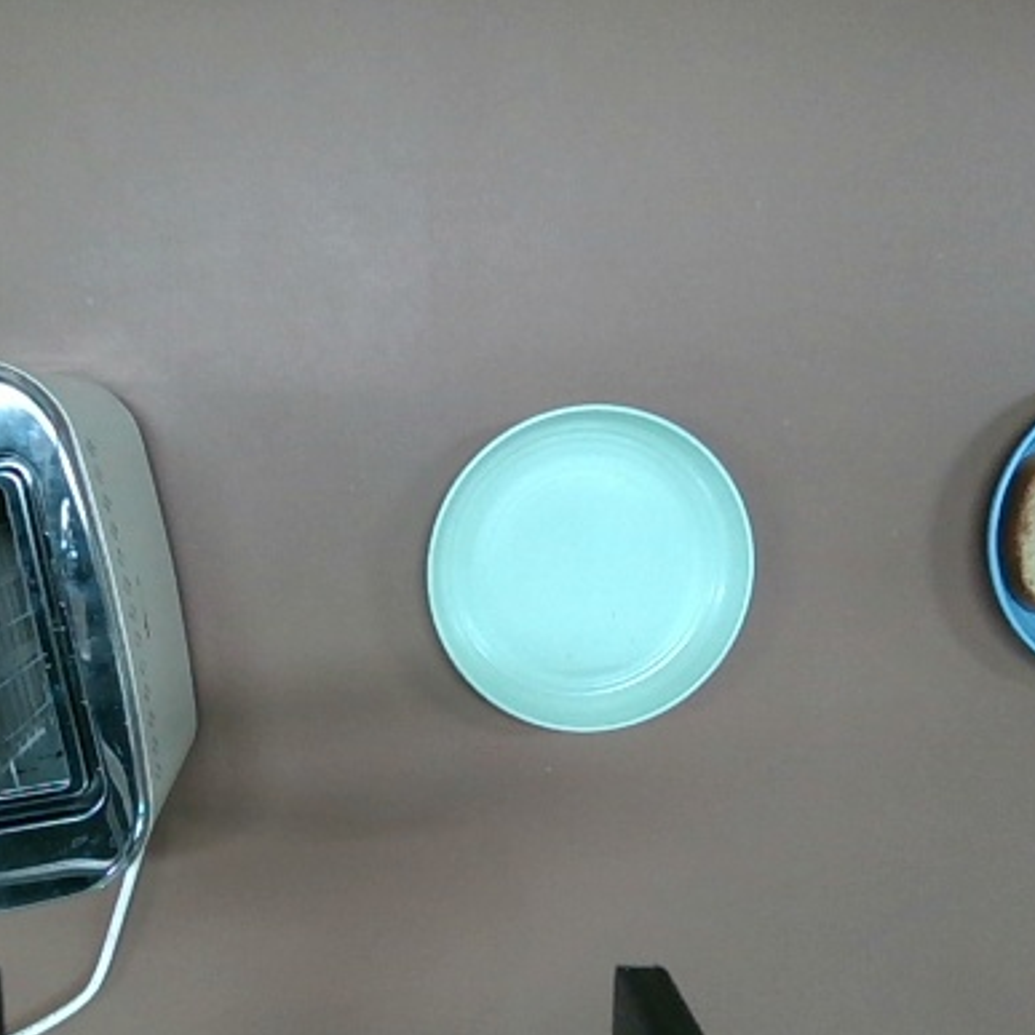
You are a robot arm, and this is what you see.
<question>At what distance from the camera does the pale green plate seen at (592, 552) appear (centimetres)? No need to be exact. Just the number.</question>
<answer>64</answer>
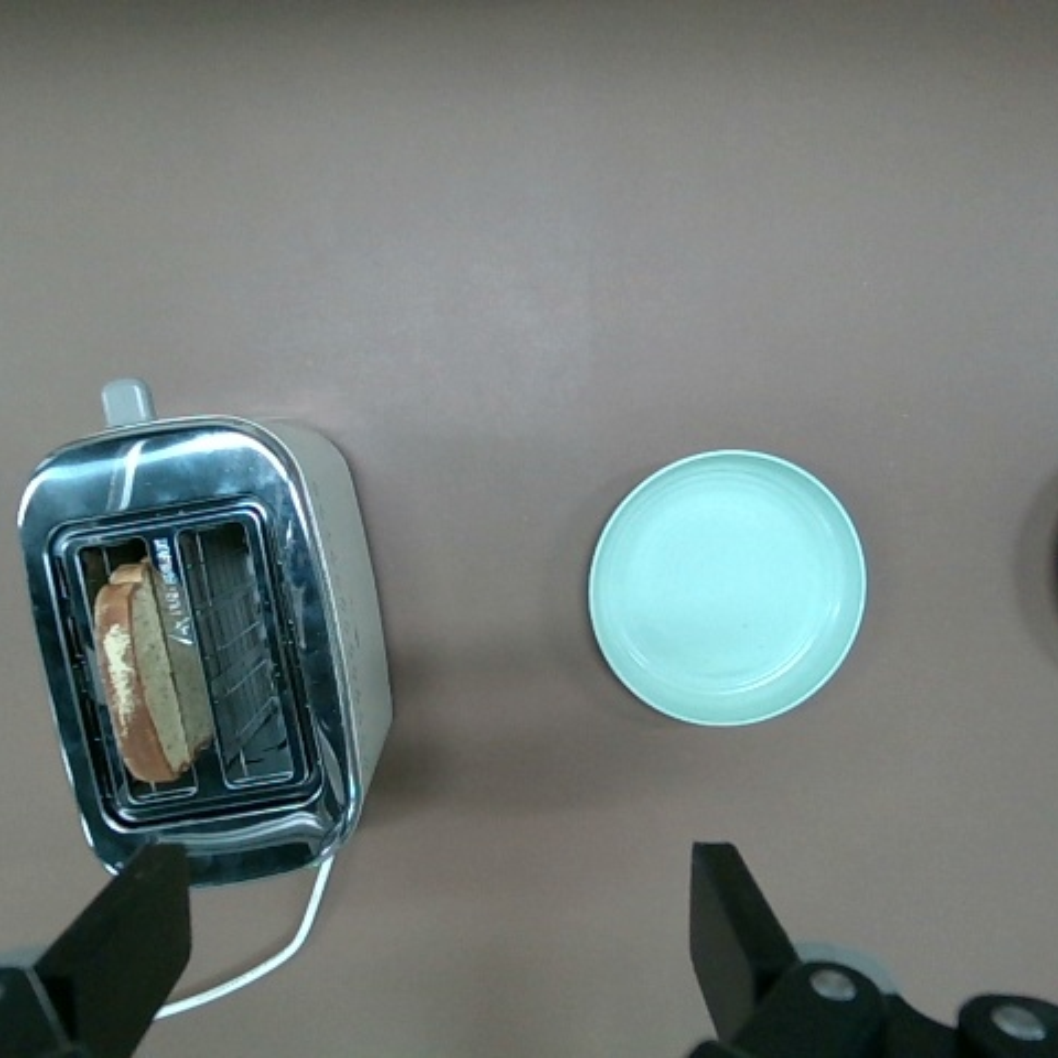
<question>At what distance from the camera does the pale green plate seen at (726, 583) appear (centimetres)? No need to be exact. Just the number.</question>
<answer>62</answer>
